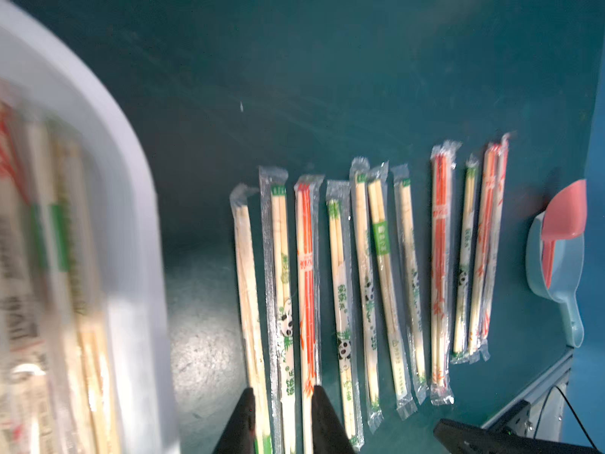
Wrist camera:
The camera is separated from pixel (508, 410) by 40.7 centimeters.
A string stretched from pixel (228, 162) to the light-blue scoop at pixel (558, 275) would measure 51.9 centimeters.
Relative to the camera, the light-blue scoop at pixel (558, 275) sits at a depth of 41.3 centimeters.
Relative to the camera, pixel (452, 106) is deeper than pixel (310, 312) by 6.3 centimeters.
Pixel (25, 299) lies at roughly 9.7 centimeters from the camera.
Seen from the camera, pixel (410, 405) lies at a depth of 26.6 centimeters.
